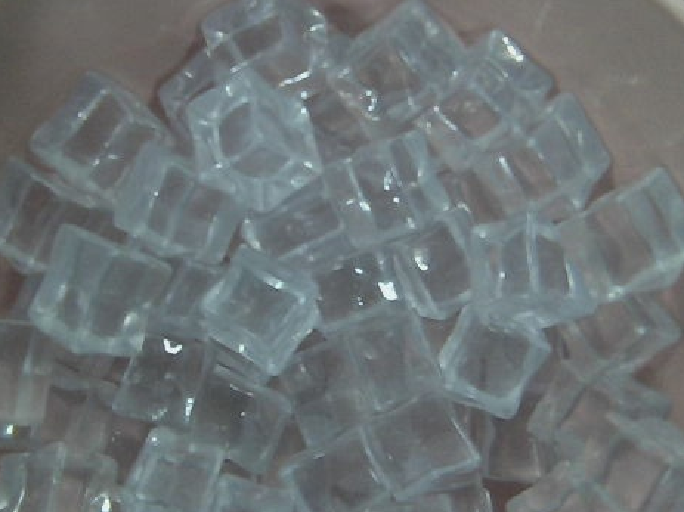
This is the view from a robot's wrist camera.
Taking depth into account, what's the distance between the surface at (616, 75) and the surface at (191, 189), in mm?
Best guess: 104 mm.
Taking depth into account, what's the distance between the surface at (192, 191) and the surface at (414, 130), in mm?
Best guess: 58 mm.
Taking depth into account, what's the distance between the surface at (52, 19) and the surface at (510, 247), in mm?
Best guess: 120 mm.
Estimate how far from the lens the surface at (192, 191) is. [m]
The depth is 0.171 m.
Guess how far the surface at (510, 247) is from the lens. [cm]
Somewhere near 17.7 cm.
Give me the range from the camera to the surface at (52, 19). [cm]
Estimated at 14.4 cm.
